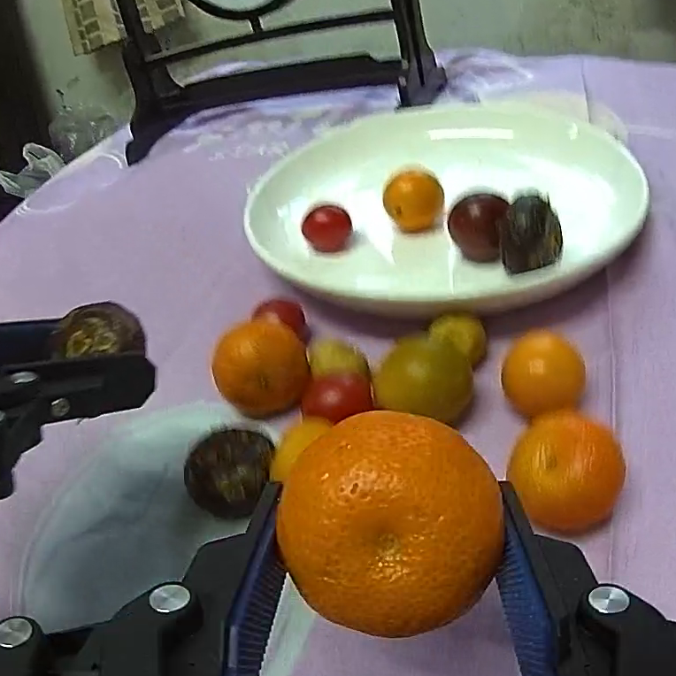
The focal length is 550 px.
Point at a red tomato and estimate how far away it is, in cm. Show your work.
Location: (336, 395)
Opposite edges: (303, 398), (372, 398)
Size in the image = 372 - 303 = 69 px
Actual size: about 3.0 cm
Distance = focal length * actual size / size in the image = 550 * 3.0 / 69 = 23.9 cm
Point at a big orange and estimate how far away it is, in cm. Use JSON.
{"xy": [390, 535], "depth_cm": 9.3}
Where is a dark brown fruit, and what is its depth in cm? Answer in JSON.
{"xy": [228, 467], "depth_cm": 21.2}
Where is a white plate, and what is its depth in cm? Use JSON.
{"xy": [509, 152], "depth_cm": 38.9}
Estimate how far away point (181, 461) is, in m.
0.242
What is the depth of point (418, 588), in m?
0.090
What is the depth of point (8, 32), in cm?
110.8
